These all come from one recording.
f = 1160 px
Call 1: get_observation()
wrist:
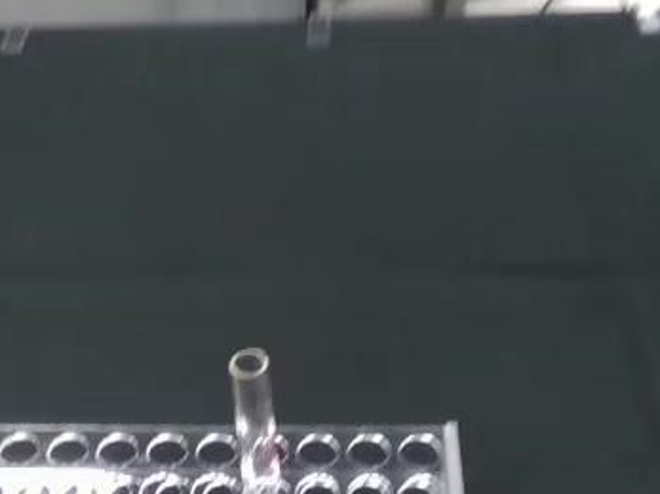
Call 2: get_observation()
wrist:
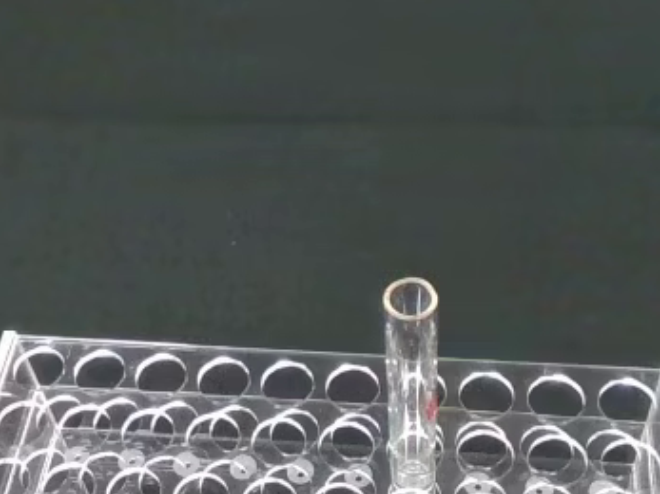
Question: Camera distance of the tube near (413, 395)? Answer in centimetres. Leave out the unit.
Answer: 37.5

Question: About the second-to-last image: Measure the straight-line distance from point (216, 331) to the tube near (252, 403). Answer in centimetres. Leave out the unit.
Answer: 22.8

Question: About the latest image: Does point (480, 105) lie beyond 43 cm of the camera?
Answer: Yes

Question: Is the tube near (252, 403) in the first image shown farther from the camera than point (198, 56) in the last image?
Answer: No

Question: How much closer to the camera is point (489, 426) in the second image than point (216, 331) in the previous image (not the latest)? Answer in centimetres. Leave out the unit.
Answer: 29.2

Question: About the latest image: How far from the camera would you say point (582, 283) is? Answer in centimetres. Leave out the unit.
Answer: 53.6

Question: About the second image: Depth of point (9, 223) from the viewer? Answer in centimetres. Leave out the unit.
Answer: 57.8

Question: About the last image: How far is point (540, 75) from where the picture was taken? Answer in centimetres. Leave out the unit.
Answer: 62.8

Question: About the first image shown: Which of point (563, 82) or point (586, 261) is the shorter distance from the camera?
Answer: point (586, 261)

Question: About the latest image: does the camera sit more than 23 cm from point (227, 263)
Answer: Yes

